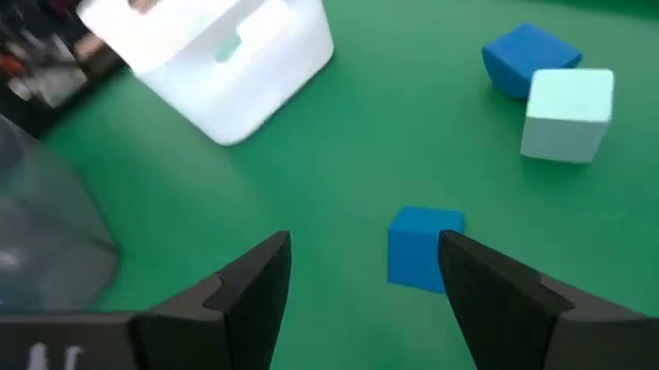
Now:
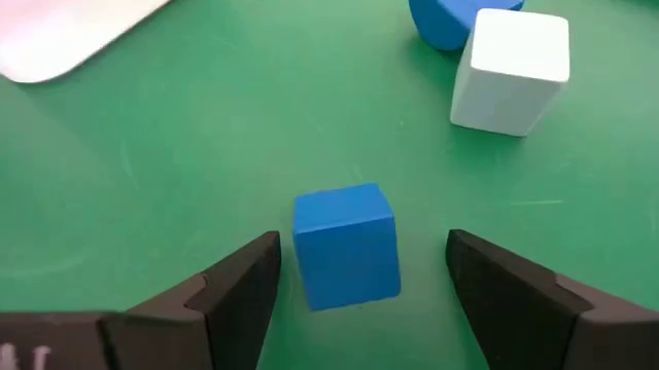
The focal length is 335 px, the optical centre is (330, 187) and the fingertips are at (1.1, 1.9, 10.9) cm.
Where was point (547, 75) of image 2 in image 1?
[593, 117]
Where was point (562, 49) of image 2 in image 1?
[607, 96]
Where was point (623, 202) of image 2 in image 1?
out of view
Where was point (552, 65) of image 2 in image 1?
[597, 110]
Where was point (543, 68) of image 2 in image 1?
[588, 112]
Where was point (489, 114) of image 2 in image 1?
[552, 148]
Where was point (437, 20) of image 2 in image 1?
[506, 76]
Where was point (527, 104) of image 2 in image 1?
[581, 140]
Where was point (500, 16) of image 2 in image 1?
[553, 76]
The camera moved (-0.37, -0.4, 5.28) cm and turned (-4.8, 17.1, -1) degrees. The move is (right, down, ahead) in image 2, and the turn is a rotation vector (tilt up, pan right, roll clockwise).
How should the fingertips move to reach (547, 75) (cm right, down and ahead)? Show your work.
In image 1: (593, 117)
Lens distortion: small
With the camera's turn undone = (593, 117) rotated by (4.8, -17.1, 1) degrees = (463, 104)
Parallax in x = 463 - 547 = -84 px
Pixels from centre = 463 - 330 = 133 px
Depth = (focal length * move right - pixels from centre * move ahead) / parallax = (335 * (-0.37) - 133 * 5.28) / (-84) = (-123.95 - 702.24) / (-84) = -826.19 / (-84) = 9.8 cm
Right of the camera = (x - centre x) * depth / focal length = (547 - 330) * 9.8 / 335 = 6.3 cm
Down from the camera = (y - centre y) * depth / focal length = (75 - 187) * 9.8 / 335 = -3.3 cm
From the fingertips = (right, down, depth) - fingertips = (6.3, -3.3, 9.8) - (1.1, 1.9, 10.9) = (5.2, -5.2, -1.1) cm
Is that point where the fingertips would close? no
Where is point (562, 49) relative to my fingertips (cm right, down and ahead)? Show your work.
In image 1: (607, 96)
Lens distortion: small
With the camera's turn undone = (607, 96) rotated by (4.8, -17.1, 1) degrees = (474, 87)
Parallax in x = 474 - 562 = -88 px
Pixels from centre = 474 - 330 = 144 px
Depth = (focal length * move right - pixels from centre * move ahead) / parallax = (335 * (-0.37) - 144 * 5.28) / (-88) = (-123.95 - 760.32) / (-88) = -884.27 / (-88) = 10.0 cm
Right of the camera = (x - centre x) * depth / focal length = (562 - 330) * 10.0 / 335 = 6.9 cm
Down from the camera = (y - centre y) * depth / focal length = (49 - 187) * 10.0 / 335 = -4.1 cm
From the fingertips = (right, down, depth) - fingertips = (6.9, -4.1, 10.0) - (1.1, 1.9, 10.9) = (5.8, -6.0, -0.9) cm
Is that point where the fingertips would close? no
